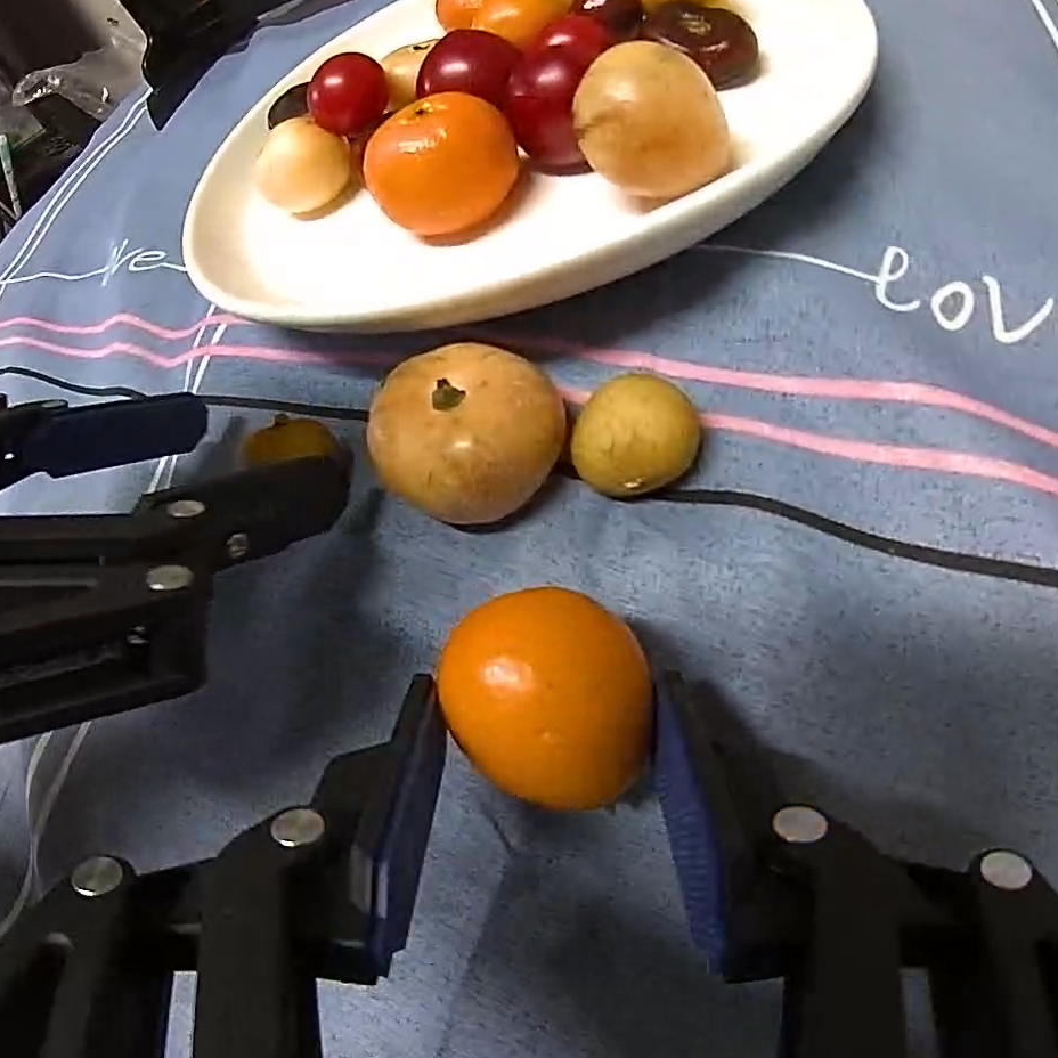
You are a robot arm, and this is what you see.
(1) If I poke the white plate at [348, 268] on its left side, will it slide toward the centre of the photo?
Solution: Yes.
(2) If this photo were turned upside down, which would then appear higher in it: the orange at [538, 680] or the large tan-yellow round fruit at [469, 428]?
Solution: The orange.
